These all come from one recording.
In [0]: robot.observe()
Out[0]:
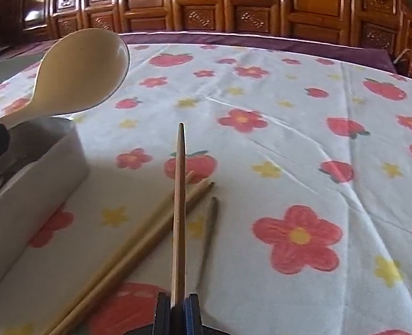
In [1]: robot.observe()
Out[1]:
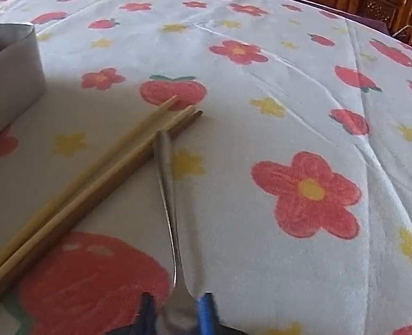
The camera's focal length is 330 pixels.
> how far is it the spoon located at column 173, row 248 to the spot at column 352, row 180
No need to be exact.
It comes to 5 inches.
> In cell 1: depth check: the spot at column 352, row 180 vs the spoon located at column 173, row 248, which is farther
The spot at column 352, row 180 is further away.
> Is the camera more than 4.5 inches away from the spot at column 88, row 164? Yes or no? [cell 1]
yes
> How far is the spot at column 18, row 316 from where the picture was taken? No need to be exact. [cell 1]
Estimated at 4 inches.
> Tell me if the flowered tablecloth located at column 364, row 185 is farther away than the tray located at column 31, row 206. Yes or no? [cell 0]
yes
